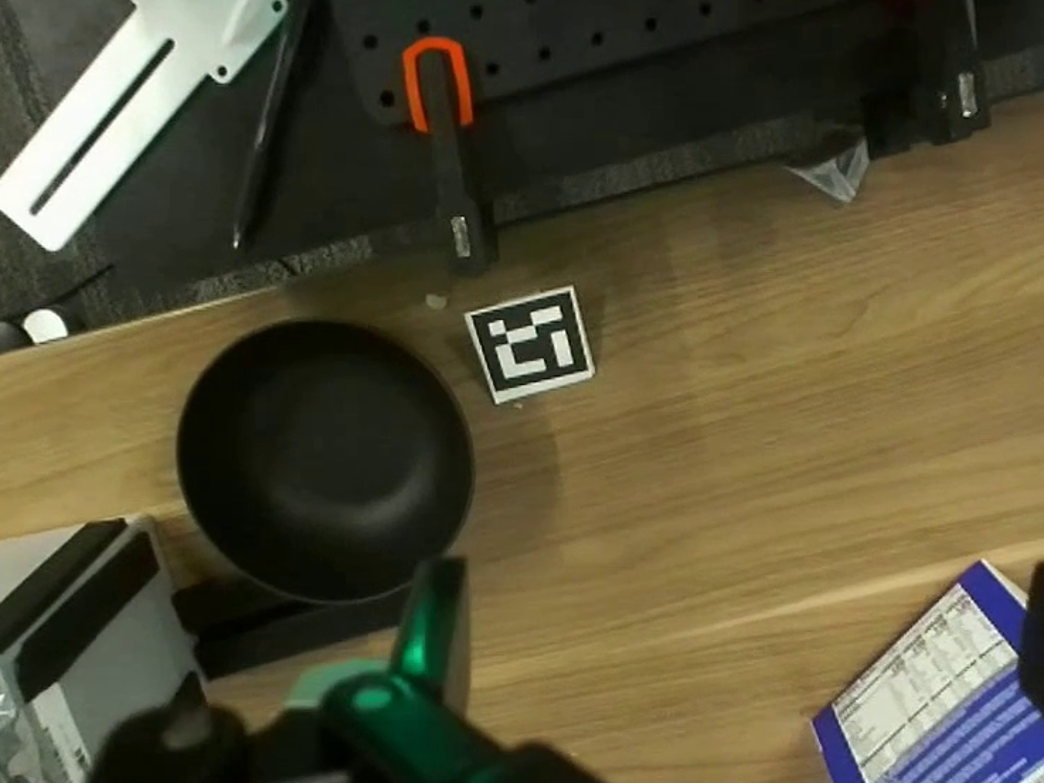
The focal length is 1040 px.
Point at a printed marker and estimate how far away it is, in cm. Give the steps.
Pixel: (530, 344)
Edge pixels: (478, 359), (585, 331)
Size in pixels = sqrt((585 - 478)^2 + (359 - 331)^2) = 111 px
Real size: about 6.7 cm
Depth = focal length * real size / size in pixels = 1040 * 6.7 / 111 = 62.8 cm
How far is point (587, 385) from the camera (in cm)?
65.4
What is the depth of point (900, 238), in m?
0.626
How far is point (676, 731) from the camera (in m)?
0.724
